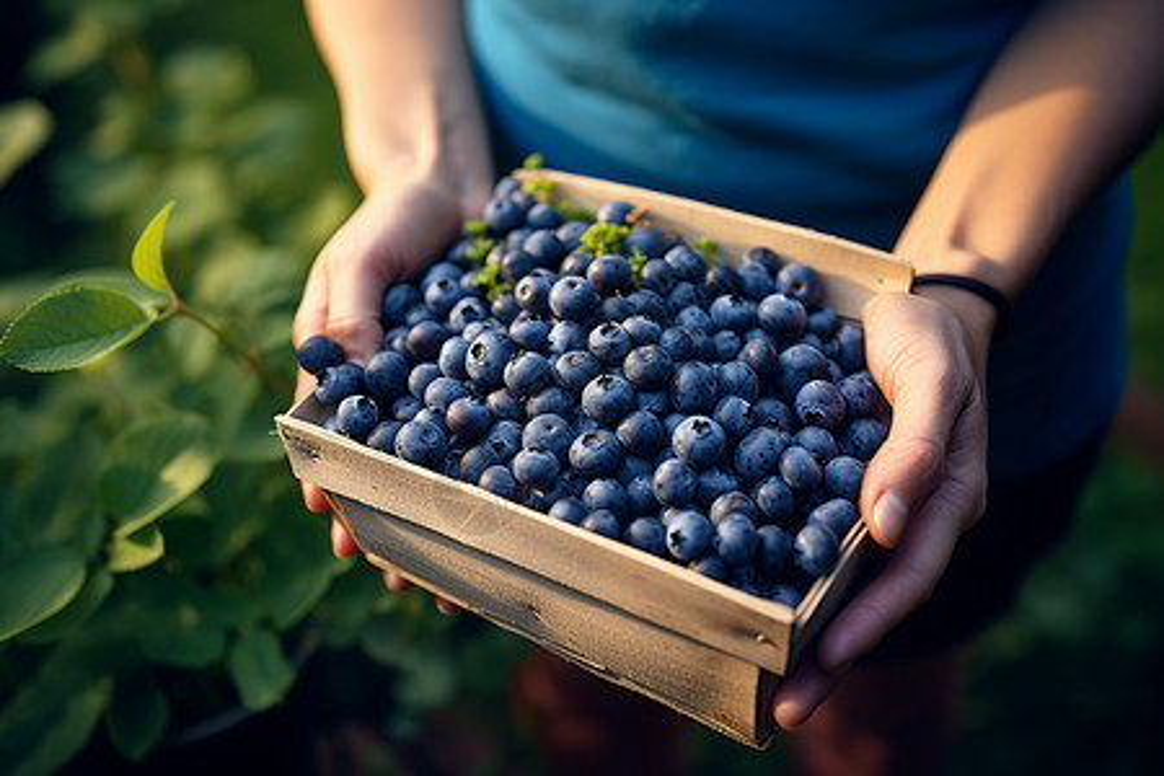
13 cm of clearance, enough for the wooden crate? Return a boolean.
=> False
the depth at the wooden slat near (572,624) in cm? Round it.
=> 52 cm
How much length does the pile of blueberry have in cm? Round it.
=> 24 cm
What's the range from the camera to the black wristband in cm? Round it.
=> 57 cm
